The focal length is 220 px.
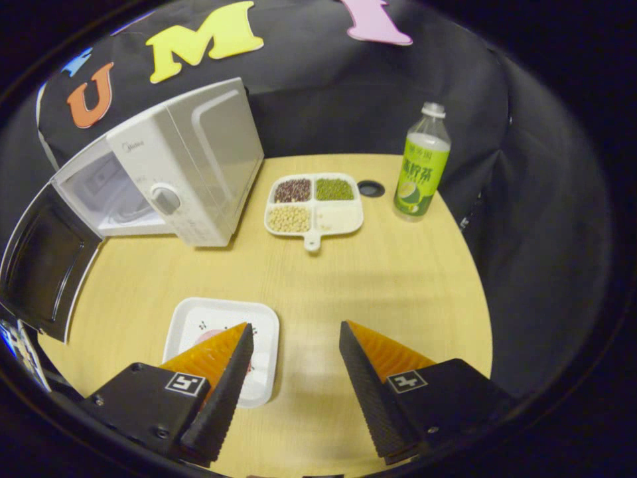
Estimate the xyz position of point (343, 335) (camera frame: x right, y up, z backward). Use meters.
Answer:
(0.020, -0.078, -0.139)

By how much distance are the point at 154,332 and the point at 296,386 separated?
22.4cm

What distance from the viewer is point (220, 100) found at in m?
0.248

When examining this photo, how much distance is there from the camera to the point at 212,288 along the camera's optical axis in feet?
0.895

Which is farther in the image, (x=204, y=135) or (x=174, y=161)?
(x=204, y=135)

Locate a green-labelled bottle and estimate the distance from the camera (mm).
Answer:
(423,162), 240 mm

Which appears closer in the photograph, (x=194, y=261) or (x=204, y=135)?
(x=204, y=135)

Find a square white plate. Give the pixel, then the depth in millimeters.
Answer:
(264, 346), 218 millimeters

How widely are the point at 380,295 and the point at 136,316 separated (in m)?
0.382

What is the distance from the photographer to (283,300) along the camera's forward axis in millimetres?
261

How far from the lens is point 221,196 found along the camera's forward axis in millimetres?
280

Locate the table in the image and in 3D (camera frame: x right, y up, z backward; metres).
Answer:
(391, 279), at (0.101, -0.062, -0.274)

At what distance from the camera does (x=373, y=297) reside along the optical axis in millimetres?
259

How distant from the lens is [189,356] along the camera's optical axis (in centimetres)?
8.3

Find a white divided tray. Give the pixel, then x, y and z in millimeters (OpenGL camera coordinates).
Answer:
(315,208), at (-4, 56, -350)

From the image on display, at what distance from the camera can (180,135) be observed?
0.171 meters

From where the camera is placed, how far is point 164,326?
0.746 ft

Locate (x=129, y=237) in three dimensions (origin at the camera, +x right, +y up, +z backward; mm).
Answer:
(-434, 7, -350)

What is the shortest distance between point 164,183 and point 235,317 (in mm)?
205

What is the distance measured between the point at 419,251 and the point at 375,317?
5.23 inches
